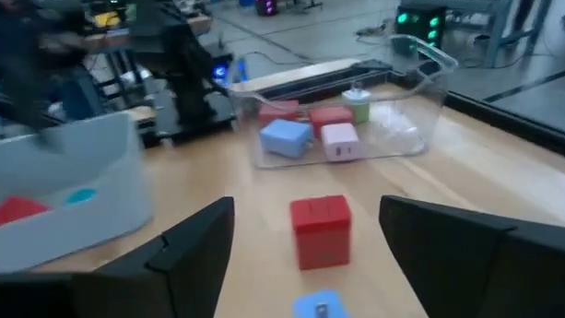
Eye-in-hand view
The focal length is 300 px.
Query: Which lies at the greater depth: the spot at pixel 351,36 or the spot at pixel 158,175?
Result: spot at pixel 351,36
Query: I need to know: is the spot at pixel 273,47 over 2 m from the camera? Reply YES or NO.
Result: YES
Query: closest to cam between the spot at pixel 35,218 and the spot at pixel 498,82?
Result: spot at pixel 35,218
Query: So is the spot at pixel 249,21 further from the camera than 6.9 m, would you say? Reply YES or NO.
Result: NO
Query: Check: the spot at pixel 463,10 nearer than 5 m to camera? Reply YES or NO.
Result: YES
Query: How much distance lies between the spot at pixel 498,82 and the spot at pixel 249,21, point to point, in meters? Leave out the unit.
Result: 3.78
